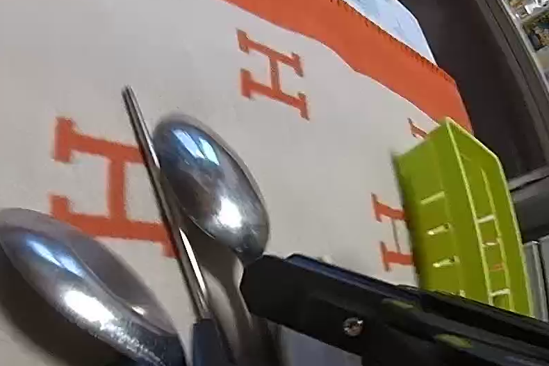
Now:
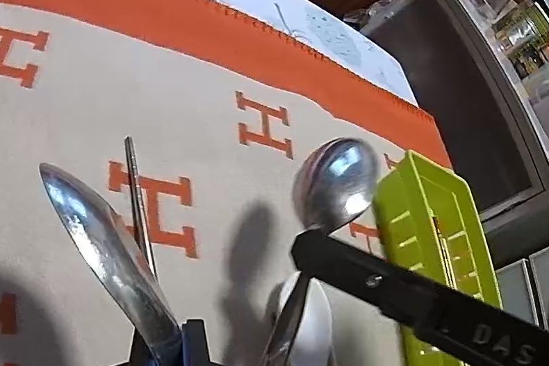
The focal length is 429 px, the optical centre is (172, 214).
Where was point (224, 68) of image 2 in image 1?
[221, 0]
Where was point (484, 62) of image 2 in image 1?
[500, 28]
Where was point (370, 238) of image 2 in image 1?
[396, 222]
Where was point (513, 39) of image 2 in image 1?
[529, 9]
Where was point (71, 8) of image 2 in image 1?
out of view
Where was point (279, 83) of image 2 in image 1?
[289, 24]
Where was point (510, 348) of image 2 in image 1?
on the gripper
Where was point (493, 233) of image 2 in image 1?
hidden
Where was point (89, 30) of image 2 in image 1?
out of view
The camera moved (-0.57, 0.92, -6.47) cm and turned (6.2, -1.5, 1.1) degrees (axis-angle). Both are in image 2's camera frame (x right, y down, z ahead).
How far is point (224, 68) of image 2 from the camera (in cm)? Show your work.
Same point in image 1: (221, 0)
Lens distortion: too large to triangulate
Depth ≈ 28.2 cm
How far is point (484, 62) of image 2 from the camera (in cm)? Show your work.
Same point in image 1: (500, 28)
Lens distortion: too large to triangulate
Depth ≈ 62.2 cm
